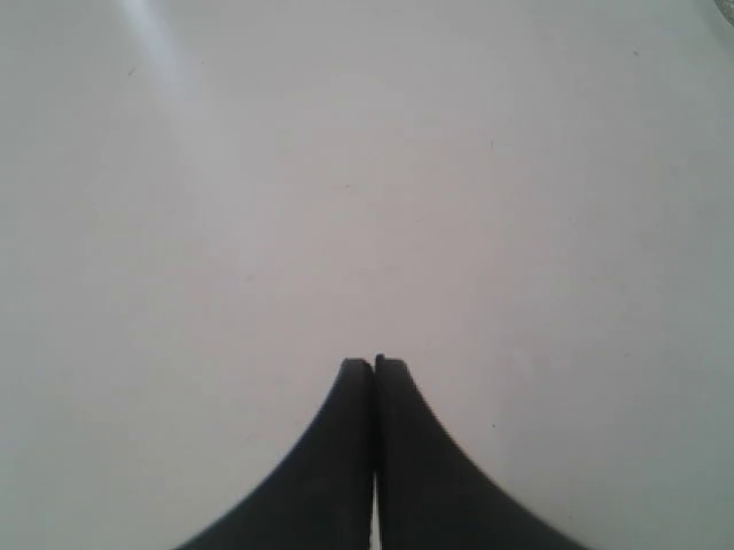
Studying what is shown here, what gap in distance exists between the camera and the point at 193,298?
285 mm

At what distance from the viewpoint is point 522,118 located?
1.112 feet

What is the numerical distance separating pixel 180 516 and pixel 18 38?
48.3 cm

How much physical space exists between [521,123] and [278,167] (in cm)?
14.8

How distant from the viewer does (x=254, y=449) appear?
22.8 centimetres

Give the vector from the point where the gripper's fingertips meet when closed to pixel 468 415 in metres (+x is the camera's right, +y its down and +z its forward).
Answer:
(0.039, 0.034, 0.104)

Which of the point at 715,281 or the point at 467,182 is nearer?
the point at 715,281

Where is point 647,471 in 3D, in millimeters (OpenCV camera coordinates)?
(99, 78, 201)

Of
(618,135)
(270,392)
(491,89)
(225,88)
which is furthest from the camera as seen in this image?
(225,88)

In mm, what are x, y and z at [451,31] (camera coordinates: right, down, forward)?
(63, -159, 415)

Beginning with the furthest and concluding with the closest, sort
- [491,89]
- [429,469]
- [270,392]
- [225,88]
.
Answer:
[225,88] → [491,89] → [270,392] → [429,469]

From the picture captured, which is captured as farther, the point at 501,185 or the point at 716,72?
the point at 716,72

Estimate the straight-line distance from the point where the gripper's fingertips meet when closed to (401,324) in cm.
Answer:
13.7

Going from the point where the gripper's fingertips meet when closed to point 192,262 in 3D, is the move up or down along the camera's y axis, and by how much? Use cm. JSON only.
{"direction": "up", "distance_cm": 2.5}

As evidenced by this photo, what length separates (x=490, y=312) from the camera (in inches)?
9.97

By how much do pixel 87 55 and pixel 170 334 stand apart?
317 mm

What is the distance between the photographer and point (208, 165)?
0.355 metres

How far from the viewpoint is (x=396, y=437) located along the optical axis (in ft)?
0.279

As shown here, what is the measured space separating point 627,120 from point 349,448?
0.302 metres

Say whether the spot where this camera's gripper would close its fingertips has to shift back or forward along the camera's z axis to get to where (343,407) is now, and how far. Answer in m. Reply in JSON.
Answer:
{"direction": "back", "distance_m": 0.026}

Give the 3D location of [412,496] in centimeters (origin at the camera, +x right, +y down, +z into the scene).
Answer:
(0.6, 3.0, 7.0)

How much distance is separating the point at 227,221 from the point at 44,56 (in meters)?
0.296

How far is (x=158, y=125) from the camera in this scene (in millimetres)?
392

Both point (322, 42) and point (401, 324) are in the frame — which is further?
point (322, 42)

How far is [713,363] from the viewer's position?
0.224 m

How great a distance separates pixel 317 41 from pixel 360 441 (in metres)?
0.399

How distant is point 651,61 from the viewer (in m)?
0.355
